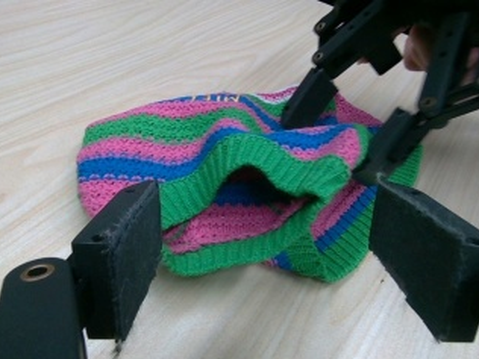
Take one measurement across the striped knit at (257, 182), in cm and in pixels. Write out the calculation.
Real size ~ 15.9 cm
Endpoints: (80, 175), (366, 187)
Size in the image = sqrt((366 - 80)**2 + (187 - 175)**2) = 286 px
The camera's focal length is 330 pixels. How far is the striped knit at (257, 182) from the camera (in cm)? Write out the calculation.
Distance from the camera = focal length * real size / size in the image = 330 * 15.9 / 286 = 18.3 cm
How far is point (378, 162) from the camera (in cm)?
15.7
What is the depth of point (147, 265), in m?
0.09
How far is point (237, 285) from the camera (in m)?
0.16
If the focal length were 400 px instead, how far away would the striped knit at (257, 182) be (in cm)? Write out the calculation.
Distance from the camera = focal length * real size / size in the image = 400 * 15.9 / 286 = 22.2 cm
